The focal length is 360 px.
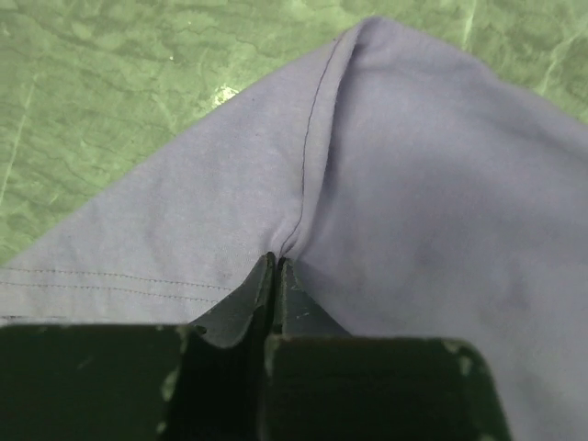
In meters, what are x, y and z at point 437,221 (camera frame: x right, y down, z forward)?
(0.057, 0.000, 0.141)

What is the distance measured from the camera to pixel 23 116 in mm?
160

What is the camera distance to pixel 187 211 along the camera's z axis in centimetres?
15.2

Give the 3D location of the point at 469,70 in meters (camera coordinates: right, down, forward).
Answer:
(0.066, -0.056, 0.132)

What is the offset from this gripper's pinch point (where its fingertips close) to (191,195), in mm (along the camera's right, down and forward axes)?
(-37, -29, 2)

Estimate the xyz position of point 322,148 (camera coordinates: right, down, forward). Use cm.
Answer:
(1.2, -2.9, 14.0)

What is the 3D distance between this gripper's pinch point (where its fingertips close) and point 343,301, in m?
0.031

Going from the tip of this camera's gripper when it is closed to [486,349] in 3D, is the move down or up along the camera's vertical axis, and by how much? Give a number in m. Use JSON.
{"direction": "down", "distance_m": 0.033}

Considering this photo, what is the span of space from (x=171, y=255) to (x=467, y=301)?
0.407 ft

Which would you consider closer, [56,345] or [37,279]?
[56,345]

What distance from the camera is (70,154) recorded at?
0.160m

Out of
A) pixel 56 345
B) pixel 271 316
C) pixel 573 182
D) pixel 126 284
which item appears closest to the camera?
pixel 56 345

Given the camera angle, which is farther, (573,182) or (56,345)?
(573,182)

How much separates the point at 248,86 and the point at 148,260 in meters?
0.085

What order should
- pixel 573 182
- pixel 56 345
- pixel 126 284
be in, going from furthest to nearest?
pixel 126 284
pixel 573 182
pixel 56 345

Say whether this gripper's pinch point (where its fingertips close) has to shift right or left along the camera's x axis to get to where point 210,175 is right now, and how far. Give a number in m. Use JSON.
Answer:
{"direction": "left", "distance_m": 0.028}

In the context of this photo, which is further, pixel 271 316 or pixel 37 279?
pixel 37 279

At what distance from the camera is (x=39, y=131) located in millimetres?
160

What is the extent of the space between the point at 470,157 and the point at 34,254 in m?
0.194

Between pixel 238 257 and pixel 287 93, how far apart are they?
0.228 feet

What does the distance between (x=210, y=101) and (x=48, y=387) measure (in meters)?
0.136

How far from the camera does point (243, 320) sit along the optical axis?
0.083 m

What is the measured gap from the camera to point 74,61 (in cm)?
15.4

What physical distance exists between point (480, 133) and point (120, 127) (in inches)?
5.80

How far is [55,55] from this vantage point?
15.5 centimetres

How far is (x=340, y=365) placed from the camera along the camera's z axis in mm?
32

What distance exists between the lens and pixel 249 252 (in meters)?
0.150
